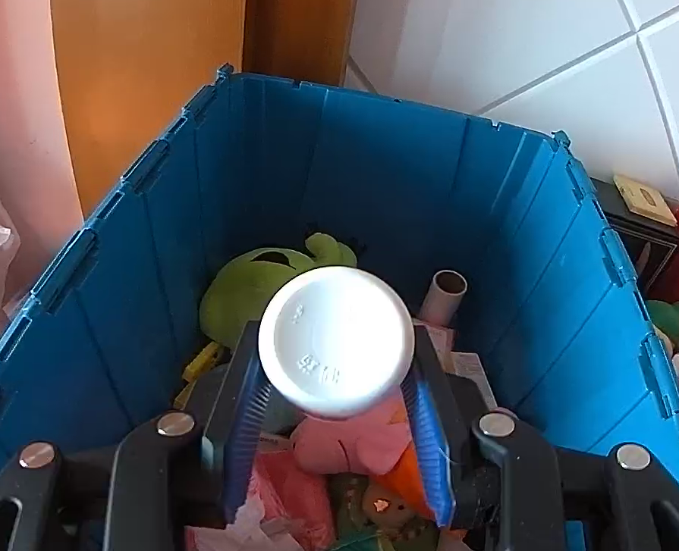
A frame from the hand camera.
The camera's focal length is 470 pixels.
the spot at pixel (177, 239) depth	39.9 centimetres
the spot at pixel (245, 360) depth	10.2 centimetres
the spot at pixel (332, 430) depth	38.8 centimetres
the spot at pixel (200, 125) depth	41.1 centimetres
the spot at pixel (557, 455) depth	7.9 centimetres
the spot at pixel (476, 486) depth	7.3 centimetres
